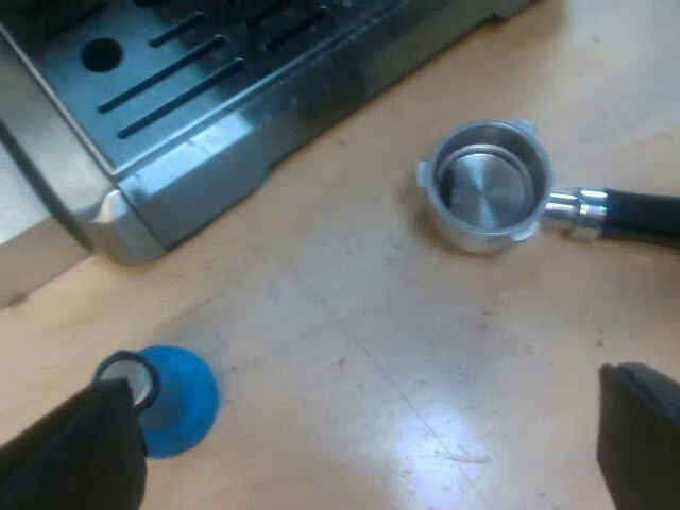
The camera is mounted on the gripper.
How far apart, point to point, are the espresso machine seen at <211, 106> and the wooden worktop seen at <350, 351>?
approx. 0.130 metres
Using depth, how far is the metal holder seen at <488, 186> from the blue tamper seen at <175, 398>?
approx. 0.179 metres
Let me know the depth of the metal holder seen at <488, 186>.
approx. 0.323 metres
